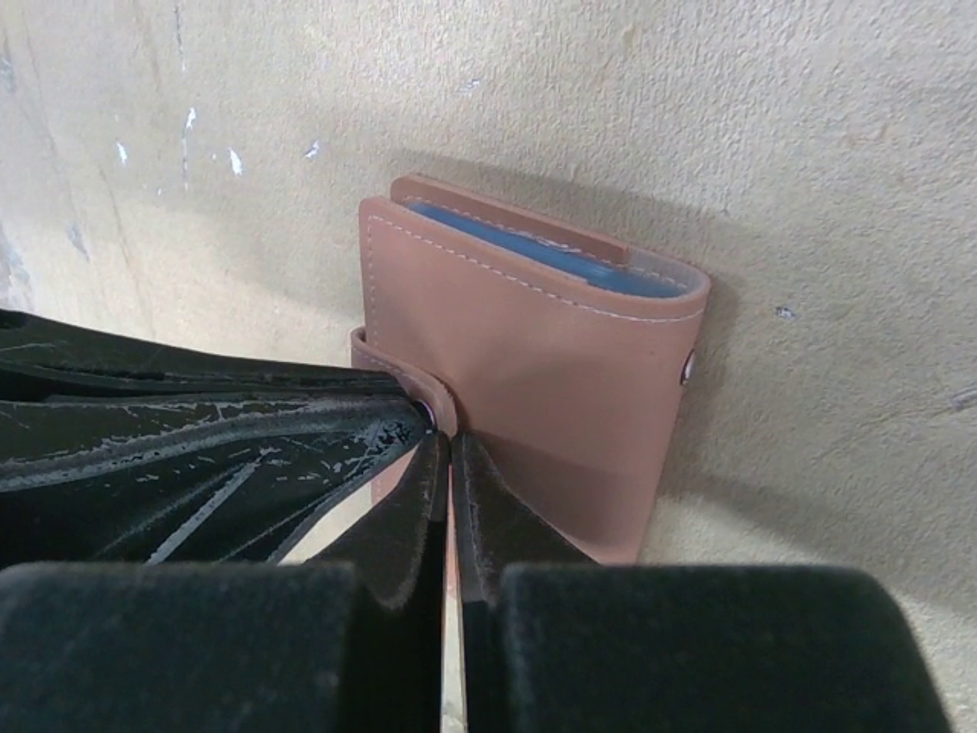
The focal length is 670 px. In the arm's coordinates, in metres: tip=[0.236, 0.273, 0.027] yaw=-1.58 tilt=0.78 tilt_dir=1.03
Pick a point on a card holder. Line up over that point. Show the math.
Card holder: at (538, 336)
Going straight down, the gripper lands at: (505, 407)
Offset right in the picture ≈ 0.020 m
Offset up in the picture ≈ 0.034 m
Picture right, in the arm's axes = (cos(yaw), sin(yaw)) = (cos(-1.58), sin(-1.58)) = (-0.009, -1.000)
Picture up, in the arm's axes = (-sin(yaw), cos(yaw)) = (1.000, -0.009)
Move = offset right × picture right + offset up × picture up = 0.020 × (-0.009, -1.000) + 0.034 × (1.000, -0.009) = (0.034, -0.020) m
New position = tip + move = (0.236, 0.273) + (0.034, -0.020) = (0.270, 0.253) m
Length of the move = √(0.034² + (-0.020)²) = 0.039 m
Already lined up (within 0.02 m)? 0.039 ≥ 0.02, so no
